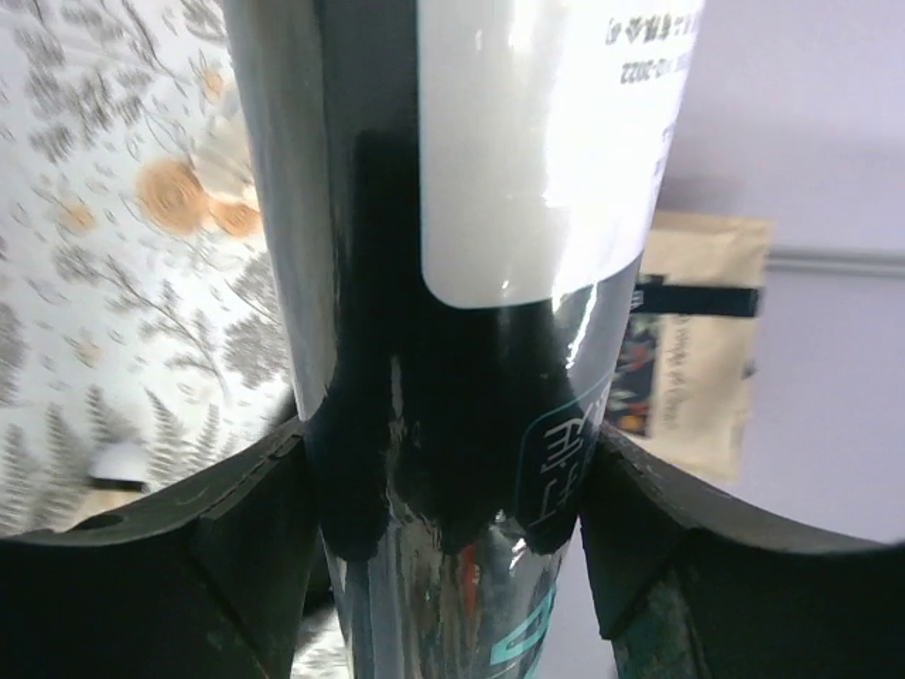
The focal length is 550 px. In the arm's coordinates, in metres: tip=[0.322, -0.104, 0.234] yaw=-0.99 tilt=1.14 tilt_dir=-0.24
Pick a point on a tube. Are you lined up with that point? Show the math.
Tube: pixel (460, 156)
Spot straight below the gripper: (63, 330)
Error right in the picture ≈ -0.069 m (as if seen from straight overhead; perspective puts the point's pixel right of the landing spot)
Error up in the picture ≈ 0.056 m
Picture right, in the arm's axes = (cos(yaw), sin(yaw)) = (cos(-0.99), sin(-0.99)) = (0.549, -0.836)
Picture up, in the arm's axes = (-sin(yaw), cos(yaw)) = (0.836, 0.549)
Move = error right × picture right + error up × picture up = -0.069 × (0.549, -0.836) + 0.056 × (0.836, 0.549) = (0.009, 0.088) m
Goal = tip + move = (0.322, -0.104) + (0.009, 0.088) = (0.331, -0.016) m
Distance to move = √(0.009² + 0.088²) = 0.088 m
Lined up (within 0.02 m)? 0.088 ≥ 0.02, so no
